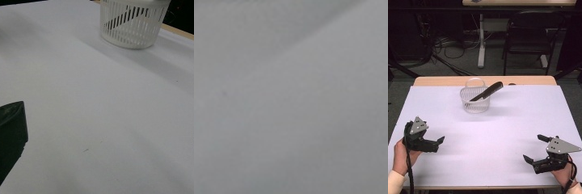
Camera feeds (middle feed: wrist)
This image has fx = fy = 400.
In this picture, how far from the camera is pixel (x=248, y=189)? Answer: about 190 mm
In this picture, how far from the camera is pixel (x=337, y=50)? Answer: about 247 mm
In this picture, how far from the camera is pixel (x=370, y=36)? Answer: about 255 mm
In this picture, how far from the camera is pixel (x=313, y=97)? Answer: about 225 mm
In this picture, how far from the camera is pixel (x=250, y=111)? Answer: about 219 mm
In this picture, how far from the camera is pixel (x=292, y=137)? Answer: about 208 mm
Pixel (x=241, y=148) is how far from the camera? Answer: about 204 mm
